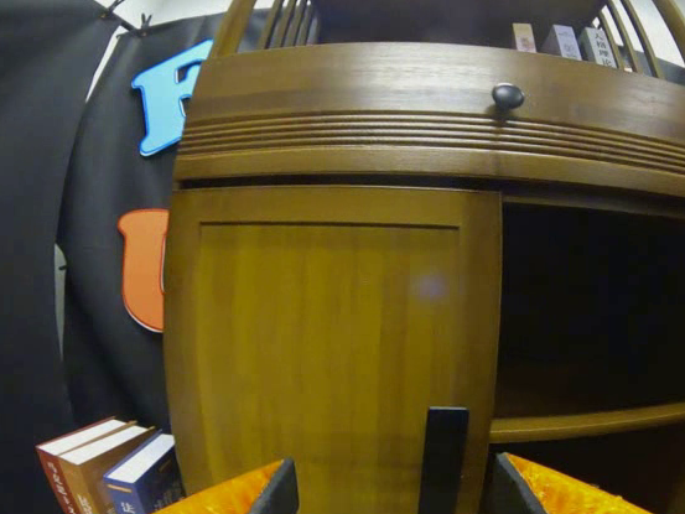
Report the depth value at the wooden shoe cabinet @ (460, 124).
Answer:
11.9 inches, roughly.
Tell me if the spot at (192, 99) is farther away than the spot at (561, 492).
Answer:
yep
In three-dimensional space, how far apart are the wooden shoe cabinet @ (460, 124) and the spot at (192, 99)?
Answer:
I get 9.9 inches.
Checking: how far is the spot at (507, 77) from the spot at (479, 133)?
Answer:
Close to 3.1 inches.
